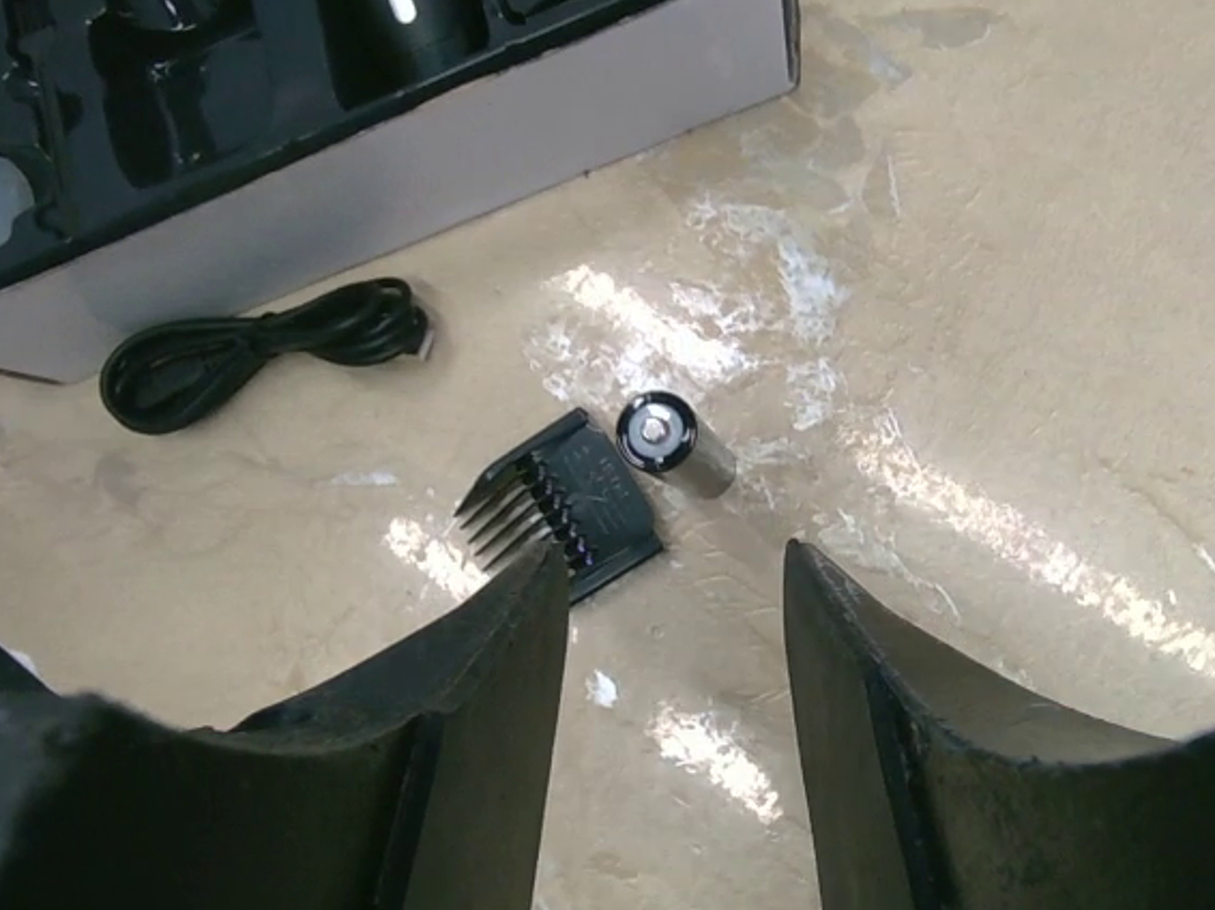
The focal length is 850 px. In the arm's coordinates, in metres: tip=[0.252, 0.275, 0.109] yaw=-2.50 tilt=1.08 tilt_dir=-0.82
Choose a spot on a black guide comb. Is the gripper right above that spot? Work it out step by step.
Black guide comb: pixel (561, 488)
Where the gripper would land: (742, 586)
Error right in the picture ~ -0.050 m
Error up in the picture ~ 0.027 m
Picture right, in the arm's axes = (cos(yaw), sin(yaw)) = (cos(-2.50), sin(-2.50)) = (-0.801, -0.598)
Picture up, in the arm's axes = (-sin(yaw), cos(yaw)) = (0.598, -0.801)
Move = error right * picture right + error up * picture up = -0.050 * (-0.801, -0.598) + 0.027 * (0.598, -0.801) = (0.056, 0.008) m
Target = tip + move = (0.252, 0.275) + (0.056, 0.008) = (0.308, 0.283) m
Distance to move = sqrt(0.056**2 + 0.008**2) = 0.057 m
Lined up (within 0.02 m)? 0.057 >= 0.02, so no
